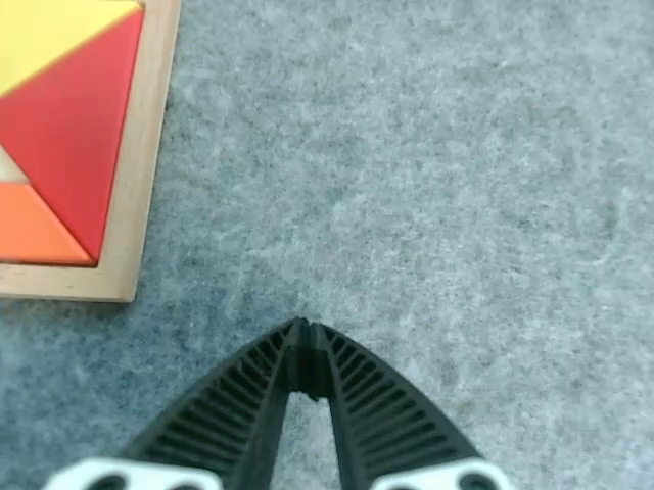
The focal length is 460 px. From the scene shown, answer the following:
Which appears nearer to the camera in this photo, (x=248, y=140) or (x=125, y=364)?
(x=125, y=364)

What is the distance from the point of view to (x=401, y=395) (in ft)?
0.321

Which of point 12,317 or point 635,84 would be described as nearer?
point 12,317

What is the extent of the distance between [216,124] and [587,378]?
0.153m

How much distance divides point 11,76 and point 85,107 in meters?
0.030

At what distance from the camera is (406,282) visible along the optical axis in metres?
0.154

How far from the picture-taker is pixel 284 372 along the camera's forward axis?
0.362 ft

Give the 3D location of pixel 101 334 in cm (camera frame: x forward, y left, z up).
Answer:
(14.7, 7.5, -2.8)

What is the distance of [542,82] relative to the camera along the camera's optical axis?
0.583 ft

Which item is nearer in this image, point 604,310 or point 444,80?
point 604,310

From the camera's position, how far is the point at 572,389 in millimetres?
147

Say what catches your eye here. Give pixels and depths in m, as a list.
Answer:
- tray (133, 204): 0.150 m

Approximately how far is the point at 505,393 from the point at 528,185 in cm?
7.2

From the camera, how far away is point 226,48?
0.585ft

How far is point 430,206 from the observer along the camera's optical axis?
6.36 inches

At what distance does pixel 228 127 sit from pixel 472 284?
0.338 feet

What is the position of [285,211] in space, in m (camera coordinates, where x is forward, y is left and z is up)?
(0.159, 0.018, 0.012)

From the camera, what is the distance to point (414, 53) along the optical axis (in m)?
0.180
